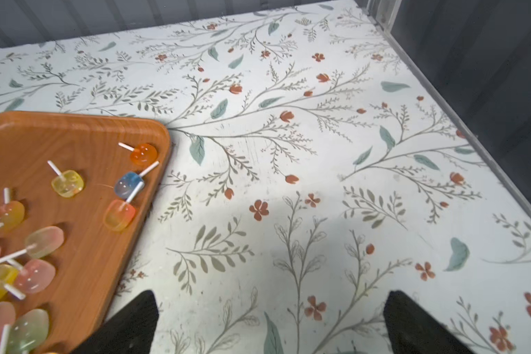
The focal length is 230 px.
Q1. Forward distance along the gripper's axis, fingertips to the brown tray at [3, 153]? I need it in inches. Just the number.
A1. 5.9

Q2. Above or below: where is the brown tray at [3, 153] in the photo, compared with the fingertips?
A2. above

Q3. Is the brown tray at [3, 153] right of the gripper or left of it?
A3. left

